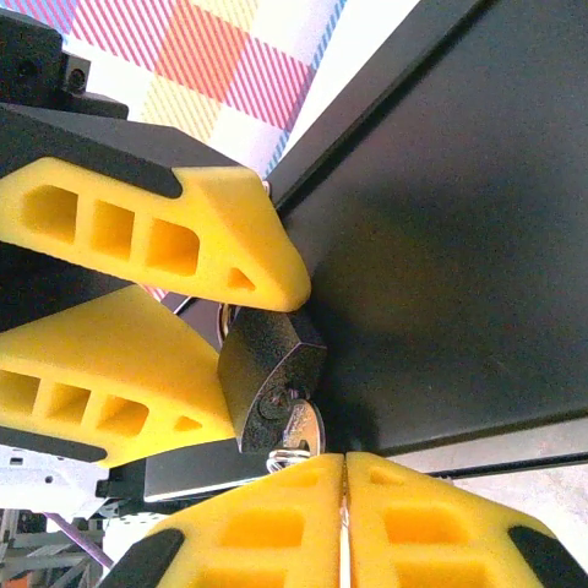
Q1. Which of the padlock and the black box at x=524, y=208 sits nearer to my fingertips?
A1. The padlock

